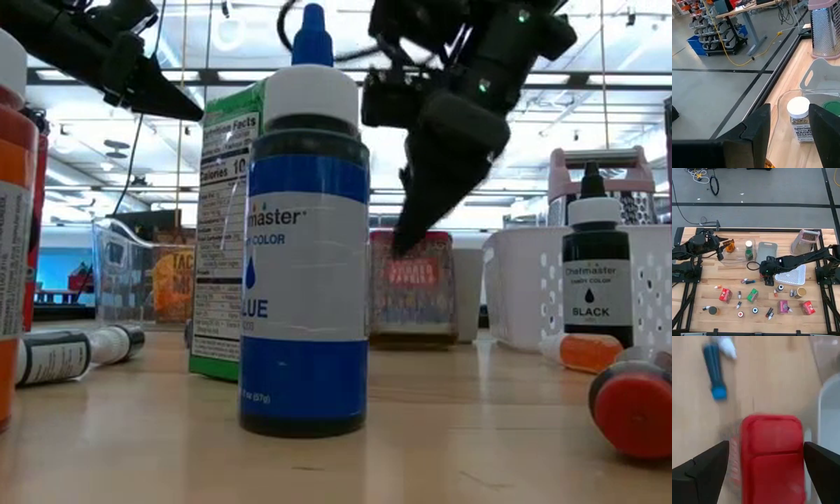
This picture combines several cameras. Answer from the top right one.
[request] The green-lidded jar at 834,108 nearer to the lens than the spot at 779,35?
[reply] yes
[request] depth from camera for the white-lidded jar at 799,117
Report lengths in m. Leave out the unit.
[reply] 0.269
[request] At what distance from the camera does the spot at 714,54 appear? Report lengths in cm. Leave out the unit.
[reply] 359.3
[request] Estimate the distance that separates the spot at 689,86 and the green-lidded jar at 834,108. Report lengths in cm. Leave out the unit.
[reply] 288.7
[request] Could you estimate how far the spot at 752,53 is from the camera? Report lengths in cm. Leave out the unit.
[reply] 293.8
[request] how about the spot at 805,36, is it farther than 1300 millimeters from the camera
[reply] no
